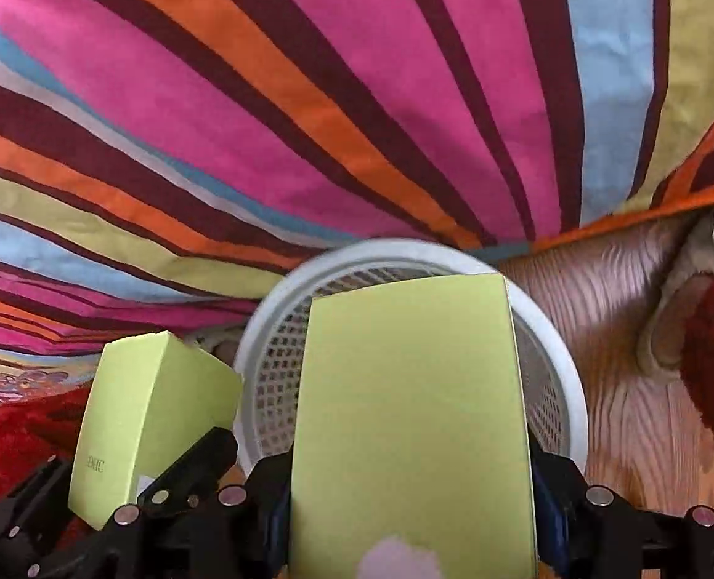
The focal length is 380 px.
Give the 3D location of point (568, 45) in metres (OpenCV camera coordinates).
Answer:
(0.061, -0.079, 0.086)

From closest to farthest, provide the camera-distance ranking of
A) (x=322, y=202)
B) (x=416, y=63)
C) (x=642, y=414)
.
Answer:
(x=416, y=63)
(x=322, y=202)
(x=642, y=414)

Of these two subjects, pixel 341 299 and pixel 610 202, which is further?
pixel 610 202

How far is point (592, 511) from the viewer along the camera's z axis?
2.26 inches

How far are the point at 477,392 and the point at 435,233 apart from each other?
162mm

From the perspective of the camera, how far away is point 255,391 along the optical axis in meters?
0.28

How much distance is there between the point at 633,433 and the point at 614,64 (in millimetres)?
414

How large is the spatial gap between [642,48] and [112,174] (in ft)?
0.64

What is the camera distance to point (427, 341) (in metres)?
0.10

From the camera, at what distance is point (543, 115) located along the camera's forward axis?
0.12m

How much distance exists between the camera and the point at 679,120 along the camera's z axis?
10.7 cm

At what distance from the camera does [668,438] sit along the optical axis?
30.6 cm

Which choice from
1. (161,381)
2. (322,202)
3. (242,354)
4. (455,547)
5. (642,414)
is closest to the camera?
(455,547)

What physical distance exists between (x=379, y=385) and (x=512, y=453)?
0.121 feet

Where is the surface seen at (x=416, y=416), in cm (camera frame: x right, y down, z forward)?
(1.4, 3.1, 8.6)

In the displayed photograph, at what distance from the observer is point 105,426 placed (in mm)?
114

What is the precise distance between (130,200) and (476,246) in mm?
239

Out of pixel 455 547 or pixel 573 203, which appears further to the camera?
pixel 573 203

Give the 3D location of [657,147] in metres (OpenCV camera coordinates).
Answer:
(0.140, -0.075, 0.130)

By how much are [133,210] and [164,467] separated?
0.11m

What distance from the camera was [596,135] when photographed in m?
0.13

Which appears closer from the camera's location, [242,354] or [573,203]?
[573,203]

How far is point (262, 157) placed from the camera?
132 millimetres
